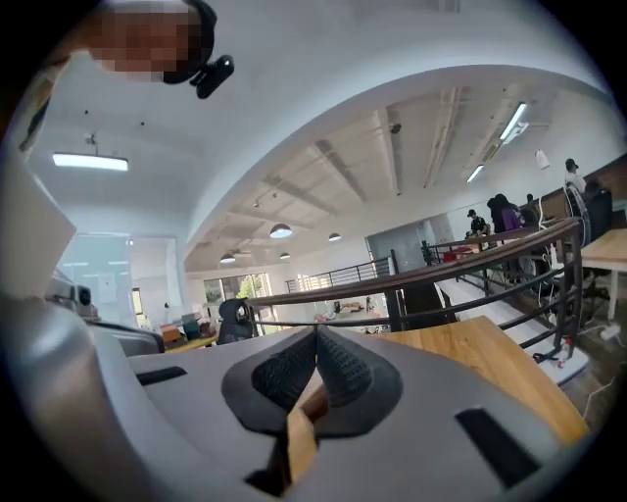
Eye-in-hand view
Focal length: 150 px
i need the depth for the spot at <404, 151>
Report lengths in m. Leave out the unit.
3.41
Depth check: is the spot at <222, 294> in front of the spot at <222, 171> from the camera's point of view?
no
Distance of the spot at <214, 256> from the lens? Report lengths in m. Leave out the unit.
5.98
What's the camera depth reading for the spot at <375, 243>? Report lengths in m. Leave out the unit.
6.77
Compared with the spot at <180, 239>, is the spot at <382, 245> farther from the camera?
yes
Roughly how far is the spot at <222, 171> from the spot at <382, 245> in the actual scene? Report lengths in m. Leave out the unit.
6.68
